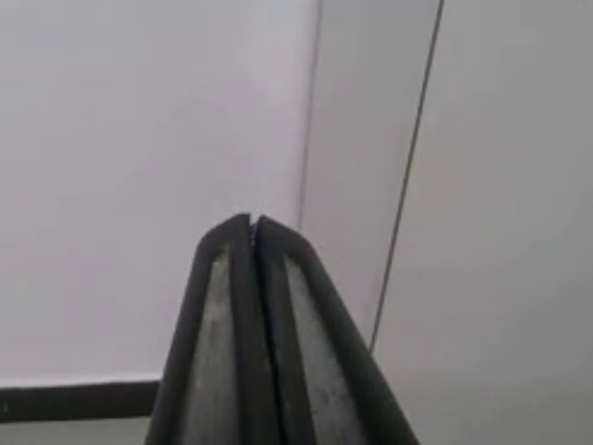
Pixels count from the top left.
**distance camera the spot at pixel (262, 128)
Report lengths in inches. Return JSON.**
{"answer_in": 35.2}

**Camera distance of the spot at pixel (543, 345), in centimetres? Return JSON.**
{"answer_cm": 74.5}

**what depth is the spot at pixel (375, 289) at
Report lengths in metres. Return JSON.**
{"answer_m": 0.663}

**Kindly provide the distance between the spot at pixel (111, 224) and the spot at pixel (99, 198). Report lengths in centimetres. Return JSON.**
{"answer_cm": 4.1}

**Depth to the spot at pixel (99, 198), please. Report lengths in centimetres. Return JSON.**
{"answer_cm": 90.3}

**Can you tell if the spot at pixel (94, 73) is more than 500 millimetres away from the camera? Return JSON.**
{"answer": true}

